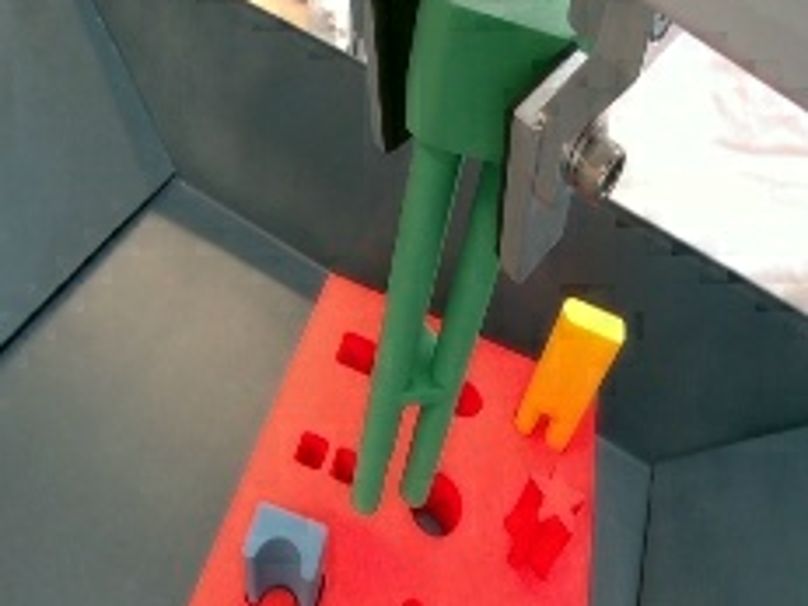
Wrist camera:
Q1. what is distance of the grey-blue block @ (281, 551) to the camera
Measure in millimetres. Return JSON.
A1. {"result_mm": 293}

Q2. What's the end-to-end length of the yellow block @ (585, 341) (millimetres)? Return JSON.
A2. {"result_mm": 78}

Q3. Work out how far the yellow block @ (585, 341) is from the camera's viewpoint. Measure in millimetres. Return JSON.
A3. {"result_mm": 343}

